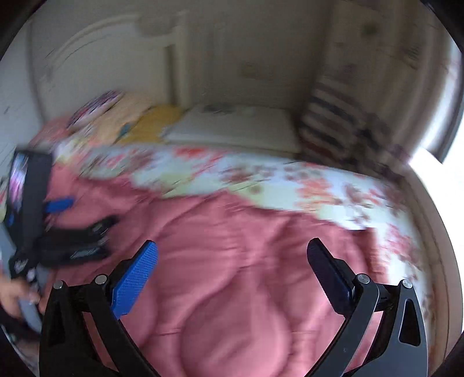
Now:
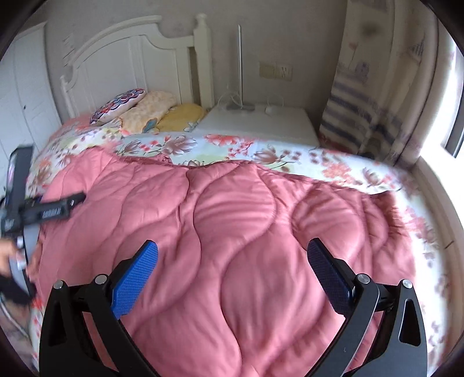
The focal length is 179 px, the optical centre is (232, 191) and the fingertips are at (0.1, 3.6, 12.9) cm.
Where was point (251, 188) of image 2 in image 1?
[215, 230]
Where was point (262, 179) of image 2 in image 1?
[228, 218]
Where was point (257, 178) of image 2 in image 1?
[222, 218]
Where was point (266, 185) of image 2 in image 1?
[233, 225]
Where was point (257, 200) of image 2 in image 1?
[222, 244]
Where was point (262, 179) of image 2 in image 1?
[229, 218]
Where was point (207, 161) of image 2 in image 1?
[172, 181]
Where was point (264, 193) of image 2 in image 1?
[229, 235]
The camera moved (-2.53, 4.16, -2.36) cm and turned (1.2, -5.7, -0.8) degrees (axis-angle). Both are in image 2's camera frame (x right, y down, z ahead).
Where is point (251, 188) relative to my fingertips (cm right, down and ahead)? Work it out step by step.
In image 1: (215, 230)
Lens distortion: small
With the camera's turn undone = (215, 230) rotated by (-1.2, 5.7, 0.8) degrees = (232, 234)
Disparity in y = 234 - 188 = 46 px
Pixels from centre = 234 - 191 = 43 px
Depth = (focal length * move down - pixels from centre * move ahead) / disparity = (179 * 4.16 - 43 * (-2.36)) / 46 = (744.64 - (-101.48)) / 46 = 846.12 / 46 = 18.4 cm
Right of the camera = (x - centre x) * depth / focal length = (251 - 232) * 18.4 / 179 = 2.0 cm
Down from the camera = (y - centre y) * depth / focal length = (188 - 191) * 18.4 / 179 = -0.3 cm
From the fingertips = (right, down, depth) - fingertips = (2.0, -0.3, 18.4) - (0.1, 3.6, 12.9) = (1.9, -3.9, 5.5) cm
Would closing now pinch that exact spot? no
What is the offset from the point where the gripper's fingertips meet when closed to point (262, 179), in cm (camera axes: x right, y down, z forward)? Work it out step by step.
In image 1: (228, 218)
Lens distortion: small
With the camera's turn undone = (228, 218) rotated by (-1.2, 5.7, 0.8) degrees = (245, 222)
Disparity in y = 222 - 179 = 43 px
Pixels from centre = 222 - 191 = 31 px
Depth = (focal length * move down - pixels from centre * move ahead) / disparity = (179 * 4.16 - 31 * (-2.36)) / 43 = (744.64 - (-73.16)) / 43 = 817.8 / 43 = 19.0 cm
Right of the camera = (x - centre x) * depth / focal length = (262 - 232) * 19.0 / 179 = 3.2 cm
Down from the camera = (y - centre y) * depth / focal length = (179 - 191) * 19.0 / 179 = -1.3 cm
From the fingertips = (right, down, depth) - fingertips = (3.2, -1.3, 19.0) - (0.1, 3.6, 12.9) = (3.1, -4.9, 6.1) cm
Would closing now pinch that exact spot? no
